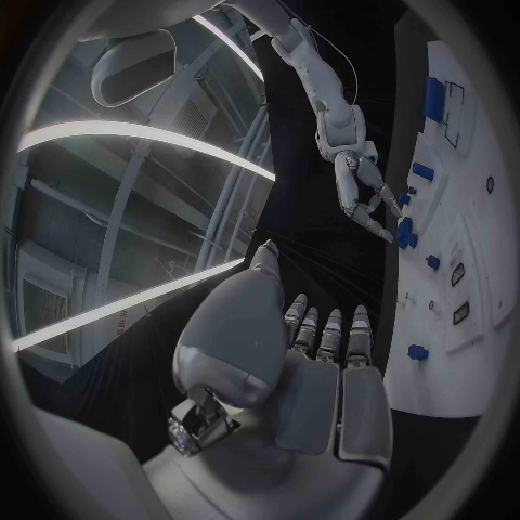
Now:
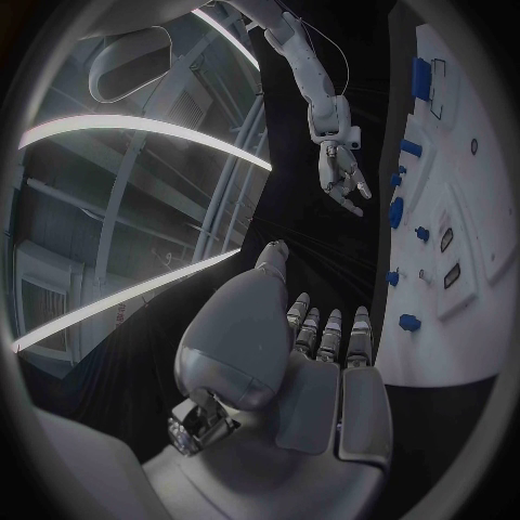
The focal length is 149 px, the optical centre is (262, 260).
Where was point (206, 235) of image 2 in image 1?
[209, 244]
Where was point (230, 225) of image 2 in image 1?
[233, 235]
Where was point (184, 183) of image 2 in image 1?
[188, 192]
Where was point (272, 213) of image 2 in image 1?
[276, 225]
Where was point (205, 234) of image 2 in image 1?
[208, 243]
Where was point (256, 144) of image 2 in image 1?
[259, 154]
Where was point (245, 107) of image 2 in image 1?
[249, 118]
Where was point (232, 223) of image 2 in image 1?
[235, 233]
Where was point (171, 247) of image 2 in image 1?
[174, 255]
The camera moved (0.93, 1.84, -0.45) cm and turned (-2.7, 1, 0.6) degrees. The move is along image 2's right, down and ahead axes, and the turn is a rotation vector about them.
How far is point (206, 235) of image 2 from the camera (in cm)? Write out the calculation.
Match in image 1: (209, 244)
Lens distortion: small
Without the rotation = (209, 244) rotated by (2.7, -1, -0.6) degrees = (206, 237)
Disparity in y = 237 − 235 = 2 px, too small to triangulate
Depth by eye ≈ 234.7 cm
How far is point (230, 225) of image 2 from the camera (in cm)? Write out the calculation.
Match in image 1: (233, 235)
Lens distortion: too large to triangulate
Depth by eye ≈ 248.7 cm
